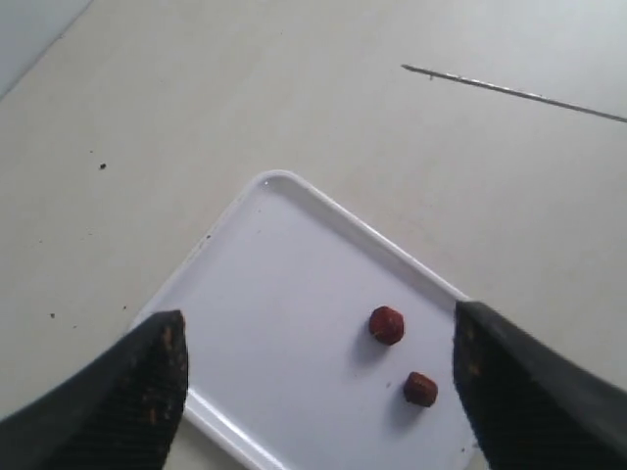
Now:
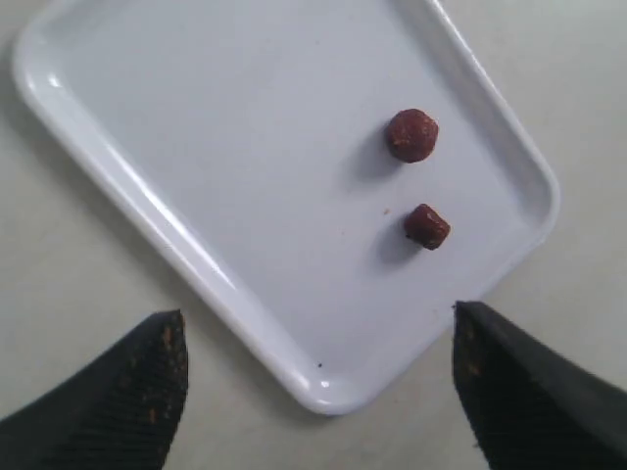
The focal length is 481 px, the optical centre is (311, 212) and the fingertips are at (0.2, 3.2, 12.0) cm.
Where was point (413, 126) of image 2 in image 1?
[384, 319]
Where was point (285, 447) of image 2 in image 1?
out of view
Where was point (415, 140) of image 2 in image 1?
[387, 329]
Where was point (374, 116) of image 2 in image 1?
[359, 317]
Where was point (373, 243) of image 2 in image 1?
[384, 410]
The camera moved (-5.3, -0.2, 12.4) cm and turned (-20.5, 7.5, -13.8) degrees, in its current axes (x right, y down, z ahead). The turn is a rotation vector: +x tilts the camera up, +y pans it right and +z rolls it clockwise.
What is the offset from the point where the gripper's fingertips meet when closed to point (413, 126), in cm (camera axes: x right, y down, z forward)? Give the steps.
In image 1: (384, 319)
Lens distortion: small
Without the rotation = (384, 319) rotated by (20.5, -7.5, 13.8) degrees = (313, 152)
Disparity in x = 313 - 413 = -100 px
Pixels from centre = 313 - 311 = 2 px
Depth = (focal length × move right - pixels from centre × move ahead) / disparity = (481 × (-5.3) - 2 × 12.4) / (-100) = (-2549.3 - 24.8) / (-100) = -2574.1 / (-100) = 25.7 cm
Right of the camera = (x - centre x) × depth / focal length = (413 - 311) × 25.7 / 481 = 5.4 cm
Down from the camera = (y - centre y) × depth / focal length = (126 - 212) × 25.7 / 481 = -4.6 cm
From the fingertips = (right, down, depth) - fingertips = (5.4, -4.6, 25.7) - (0.2, 3.2, 12.0) = (5.2, -7.8, 13.7) cm
Between the fingers? no
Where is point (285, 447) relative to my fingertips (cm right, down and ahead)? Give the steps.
In image 1: out of view, so can't triangulate
Depth ≈ 27.5 cm
Right of the camera = (x - centre x) × depth / focal length = (285 - 311) × 27.5 / 481 = -1.5 cm
Down from the camera = (y - centre y) × depth / focal length = (447 - 212) × 27.5 / 481 = 13.4 cm
From the fingertips = (right, down, depth) - fingertips = (-1.5, 13.4, 27.5) - (0.2, 3.2, 12.0) = (-1.7, 10.2, 15.5) cm
Between the fingers? no
